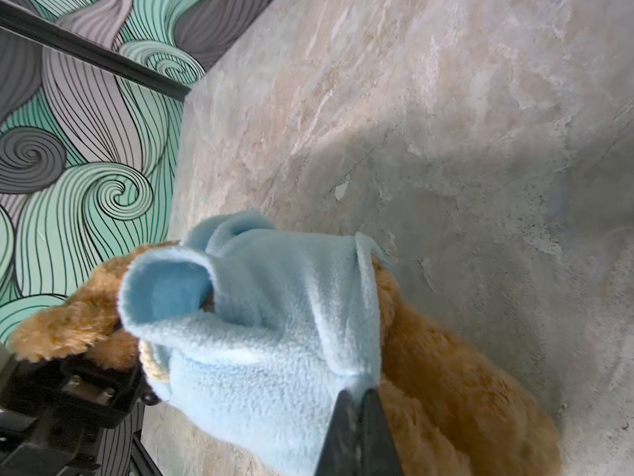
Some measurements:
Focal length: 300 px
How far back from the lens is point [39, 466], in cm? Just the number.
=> 18.5
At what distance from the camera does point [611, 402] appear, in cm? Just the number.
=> 12.7
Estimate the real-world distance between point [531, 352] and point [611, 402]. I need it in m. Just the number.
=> 0.037
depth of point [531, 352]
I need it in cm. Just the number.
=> 15.5
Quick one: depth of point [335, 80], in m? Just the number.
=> 0.326
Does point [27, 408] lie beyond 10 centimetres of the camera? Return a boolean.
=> true
